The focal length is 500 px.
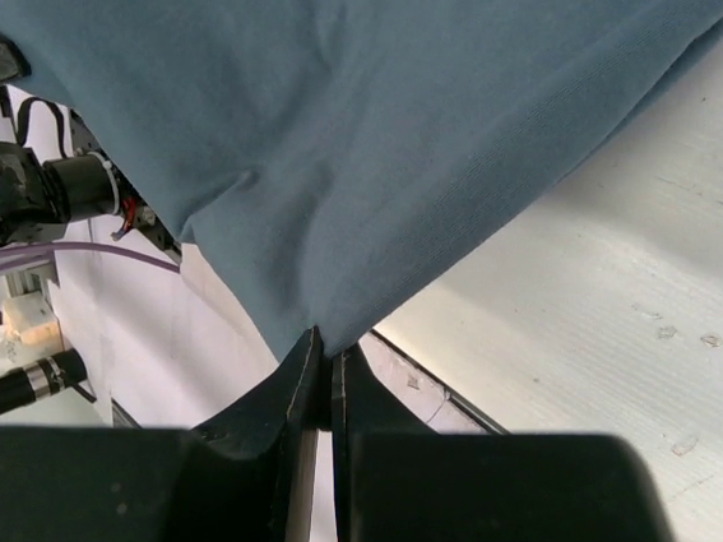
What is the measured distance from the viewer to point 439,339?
0.29 metres

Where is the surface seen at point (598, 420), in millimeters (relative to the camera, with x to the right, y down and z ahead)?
(114, 72, 239)

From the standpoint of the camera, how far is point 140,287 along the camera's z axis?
1.946ft

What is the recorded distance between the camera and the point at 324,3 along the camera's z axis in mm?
234

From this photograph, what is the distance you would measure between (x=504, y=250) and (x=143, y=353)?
57.3 cm

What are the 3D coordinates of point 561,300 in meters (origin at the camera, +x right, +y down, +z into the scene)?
(0.093, 0.014, 0.233)

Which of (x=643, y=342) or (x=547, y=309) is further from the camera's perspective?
(x=547, y=309)

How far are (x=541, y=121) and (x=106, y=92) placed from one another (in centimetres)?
16.6

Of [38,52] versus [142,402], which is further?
[142,402]

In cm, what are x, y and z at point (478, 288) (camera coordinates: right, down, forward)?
(6.1, 0.9, 26.2)

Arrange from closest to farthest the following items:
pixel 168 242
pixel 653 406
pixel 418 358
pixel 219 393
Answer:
pixel 653 406
pixel 418 358
pixel 168 242
pixel 219 393

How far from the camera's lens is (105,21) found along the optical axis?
0.20 meters

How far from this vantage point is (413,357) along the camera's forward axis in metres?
0.31

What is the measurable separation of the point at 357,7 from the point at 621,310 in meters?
0.18

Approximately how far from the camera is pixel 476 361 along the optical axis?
0.911 ft

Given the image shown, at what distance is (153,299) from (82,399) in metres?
0.56

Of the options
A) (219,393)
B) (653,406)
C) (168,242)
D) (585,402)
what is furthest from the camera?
(219,393)

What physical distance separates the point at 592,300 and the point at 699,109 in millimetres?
86

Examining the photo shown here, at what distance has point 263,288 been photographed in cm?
17.2

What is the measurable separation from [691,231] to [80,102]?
248 millimetres

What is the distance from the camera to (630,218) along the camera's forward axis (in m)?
0.20

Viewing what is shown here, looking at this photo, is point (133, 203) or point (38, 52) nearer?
point (38, 52)

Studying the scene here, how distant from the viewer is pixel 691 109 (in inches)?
7.02
